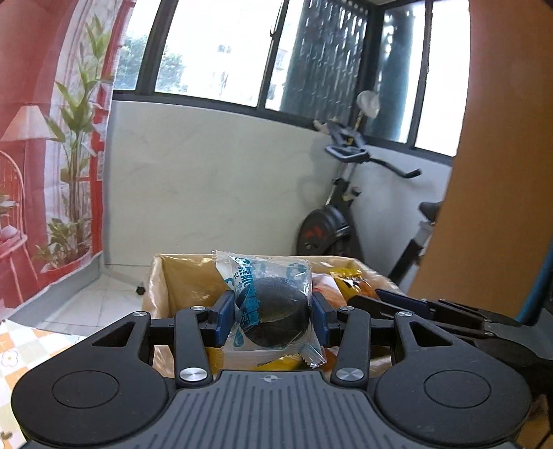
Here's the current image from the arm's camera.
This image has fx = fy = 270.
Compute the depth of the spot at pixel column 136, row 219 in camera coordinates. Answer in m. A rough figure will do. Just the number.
1.42
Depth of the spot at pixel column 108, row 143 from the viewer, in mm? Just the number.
1214
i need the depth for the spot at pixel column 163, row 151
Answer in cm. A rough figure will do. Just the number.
136
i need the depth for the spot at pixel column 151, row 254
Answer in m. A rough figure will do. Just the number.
1.51
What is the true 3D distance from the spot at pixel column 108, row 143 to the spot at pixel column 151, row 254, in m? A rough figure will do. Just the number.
0.73
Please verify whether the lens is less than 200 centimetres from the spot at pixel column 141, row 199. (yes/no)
Yes.
